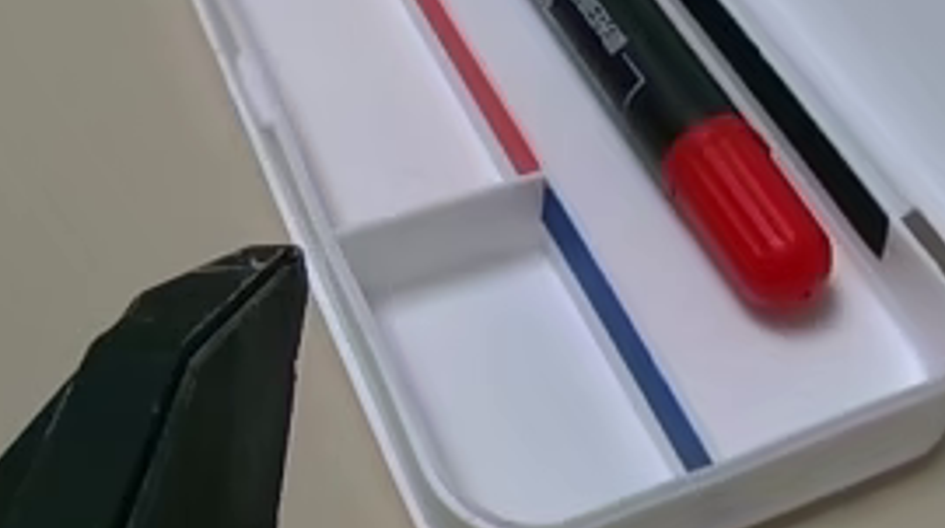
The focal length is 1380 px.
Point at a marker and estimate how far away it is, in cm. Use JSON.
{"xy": [670, 103], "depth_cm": 23.5}
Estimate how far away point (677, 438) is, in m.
0.201
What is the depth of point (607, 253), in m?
0.226
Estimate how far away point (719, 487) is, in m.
0.186
